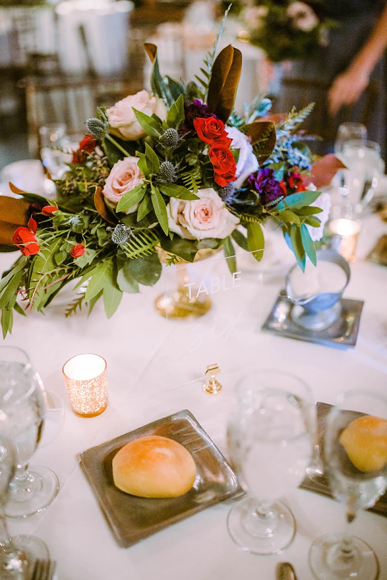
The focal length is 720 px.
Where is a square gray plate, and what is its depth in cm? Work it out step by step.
Location: (159, 510)
Edges: (98, 501), (224, 458)
Apparent size = sqrt((224 - 98)^2 + (501 - 458)^2) = 133 px
Actual size ≈ 13.8 cm
Distance = focal length * actual size / apparent size = 720 * 13.8 / 133 = 74.7 cm
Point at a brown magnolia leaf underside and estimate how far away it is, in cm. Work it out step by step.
Location: (224, 82)
Edges: (219, 117), (231, 45)
Apparent size = sqrt((231 - 219)^2 + (117 - 45)^2) = 73 px
Actual size ≈ 9.2 cm
Distance = focal length * actual size / apparent size = 720 * 9.2 / 73 = 90.7 cm
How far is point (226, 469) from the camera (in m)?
0.765
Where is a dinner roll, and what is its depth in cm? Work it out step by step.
Location: (153, 468)
Edges: (113, 465), (195, 470)
Apparent size = sqrt((195 - 113)^2 + (470 - 465)^2) = 82 px
Actual size ≈ 8.5 cm
Distance = focal length * actual size / apparent size = 720 * 8.5 / 82 = 74.6 cm
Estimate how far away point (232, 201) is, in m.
0.921
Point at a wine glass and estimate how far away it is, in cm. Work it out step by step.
Location: (269, 456)
Edges: (260, 554), (276, 371)
Apparent size = sqrt((276 - 260)^2 + (554 - 371)^2) = 184 px
Actual size ≈ 17.6 cm
Distance = focal length * actual size / apparent size = 720 * 17.6 / 184 = 68.9 cm
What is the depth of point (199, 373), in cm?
92.7
